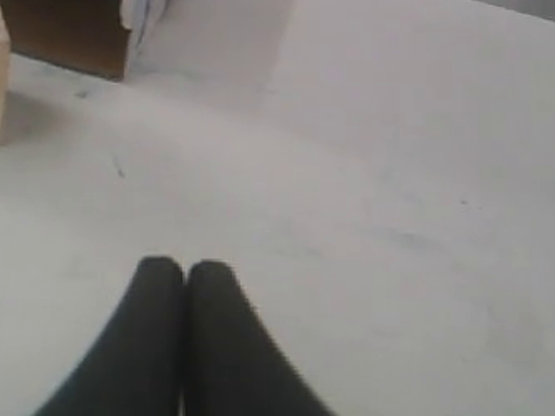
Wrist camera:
Question: Which sits closer to the camera, the spot at pixel (482, 259) or the spot at pixel (183, 15), in this frame?
1: the spot at pixel (482, 259) 2: the spot at pixel (183, 15)
Answer: 1

Question: Which is closer to where the photo was taken from, the spot at pixel (323, 217) or the spot at pixel (342, 391)?
1: the spot at pixel (323, 217) 2: the spot at pixel (342, 391)
Answer: 2

Question: Determine whether the spot at pixel (545, 0) is located at a distance greater than 60 cm from the camera.
1: No 2: Yes
Answer: 2

Question: What's the depth to the spot at pixel (221, 141)?
1: 44.8 cm 2: 4.2 cm 3: 20.3 cm 4: 9.3 cm
Answer: 1

Question: What's the distance from my viewpoint to the spot at pixel (428, 252)?
1: 115.9 cm 2: 25.3 cm 3: 42.1 cm 4: 69.8 cm
Answer: 3

Question: How much distance lies between the spot at pixel (545, 0) and the spot at pixel (342, 391), point to point?
1: 30.0 cm 2: 55.0 cm
Answer: 2

Question: Measure the spot at pixel (183, 15) to the spot at pixel (323, 217), straight line.
1: 21.0 cm 2: 80.9 cm 3: 10.7 cm 4: 41.2 cm
Answer: 1

